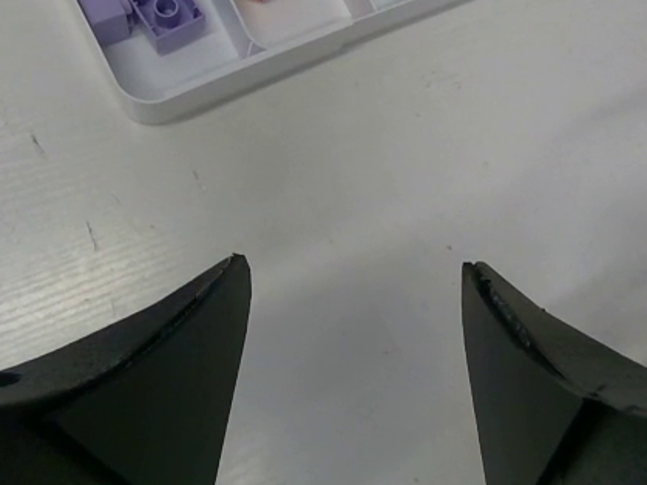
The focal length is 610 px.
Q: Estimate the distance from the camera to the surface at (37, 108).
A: 34.3 centimetres
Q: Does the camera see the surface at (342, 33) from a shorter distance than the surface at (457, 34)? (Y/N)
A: Y
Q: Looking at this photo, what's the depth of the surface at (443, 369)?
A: 38.0 centimetres
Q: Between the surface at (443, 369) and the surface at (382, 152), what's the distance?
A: 14.3 centimetres
